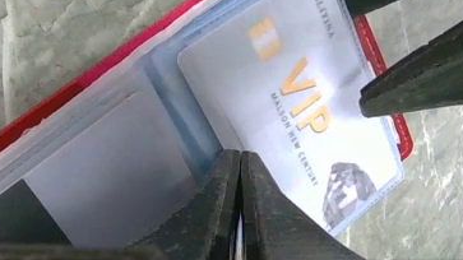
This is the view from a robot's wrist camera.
**Question:** If a waterline drawn on the image rose steadily from its bottom edge, which of the white credit card @ 110,185 or the pale VIP card @ 277,77 would it reach last?
A: the pale VIP card
B: the white credit card
**Answer:** A

**Question:** To make the pale VIP card @ 277,77 bump the white credit card @ 110,185 by a sideways shove, should the shove go leftward or rightward, as the camera sees it?
A: rightward
B: leftward
**Answer:** B

**Question:** Would the pale VIP card @ 277,77 have a smaller row number than the white credit card @ 110,185 in an image array where row 0 is the top?
A: no
B: yes
**Answer:** B

**Question:** To grab the pale VIP card @ 277,77 from the side while staying clear of the white credit card @ 110,185, approach from its left or right side, camera's view?
A: left
B: right
**Answer:** B

